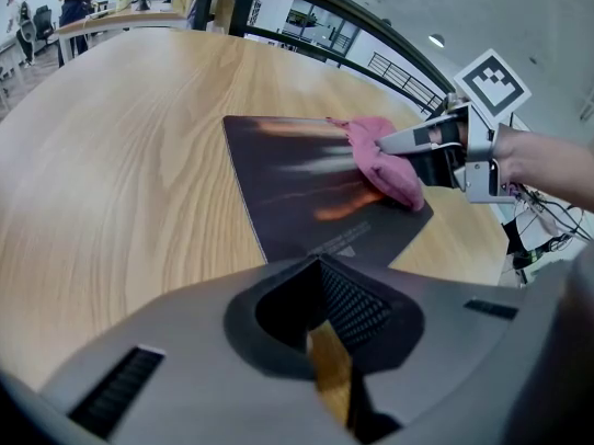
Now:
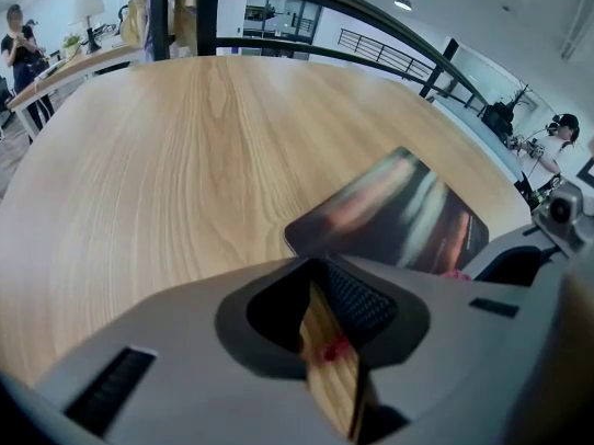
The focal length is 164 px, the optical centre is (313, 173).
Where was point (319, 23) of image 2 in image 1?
[354, 42]
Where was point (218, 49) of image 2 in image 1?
[247, 35]
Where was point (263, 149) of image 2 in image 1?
[240, 85]
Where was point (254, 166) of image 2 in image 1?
[228, 89]
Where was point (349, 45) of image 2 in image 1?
[378, 69]
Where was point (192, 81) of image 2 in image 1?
[215, 46]
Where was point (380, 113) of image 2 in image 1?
[356, 102]
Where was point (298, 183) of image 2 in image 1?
[250, 103]
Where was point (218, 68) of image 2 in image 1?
[238, 44]
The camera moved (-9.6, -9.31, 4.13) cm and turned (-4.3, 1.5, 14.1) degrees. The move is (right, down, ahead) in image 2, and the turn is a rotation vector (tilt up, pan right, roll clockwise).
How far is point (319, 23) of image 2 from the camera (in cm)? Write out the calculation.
Same point in image 1: (354, 42)
Lens distortion: too large to triangulate
Depth ≈ 485.0 cm
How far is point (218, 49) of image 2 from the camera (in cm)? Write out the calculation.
Same point in image 1: (247, 35)
Lens distortion: too large to triangulate
Depth ≈ 41.3 cm
